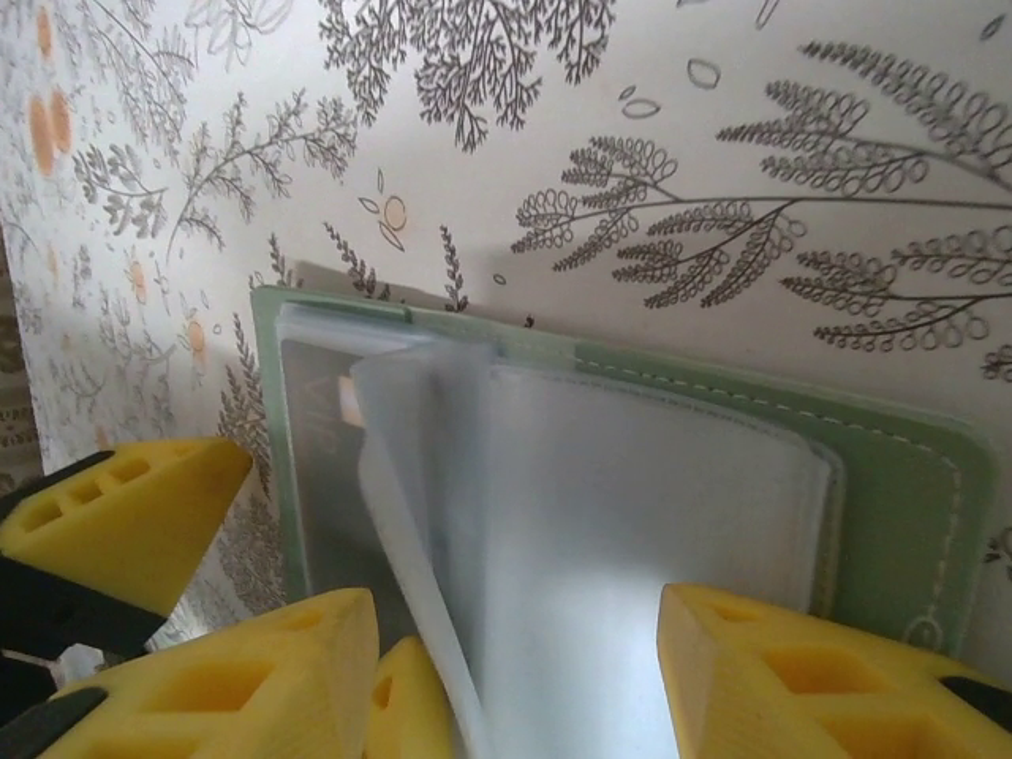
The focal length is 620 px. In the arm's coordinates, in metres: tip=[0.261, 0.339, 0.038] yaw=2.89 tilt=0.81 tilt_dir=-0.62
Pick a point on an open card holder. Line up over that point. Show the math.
Open card holder: pixel (902, 476)
Spot straight below the gripper: (593, 570)
Offset right in the image ≈ 0.044 m
Offset up in the image ≈ 0.026 m
Image right, in the arm's axes = (cos(yaw), sin(yaw)) = (cos(2.89), sin(2.89)) = (-0.969, 0.249)
Image up, in the arm's axes = (-sin(yaw), cos(yaw)) = (-0.249, -0.969)
Move = offset right × image right + offset up × image up = 0.044 × (-0.969, 0.249) + 0.026 × (-0.249, -0.969) = (-0.049, -0.014) m
Goal = tip + move = (0.261, 0.339) + (-0.049, -0.014) = (0.212, 0.325) m
Length of the move = √((-0.049)² + (-0.014)²) = 0.051 m
Lined up already (within 0.02 m)? 0.051 ≥ 0.02, so no
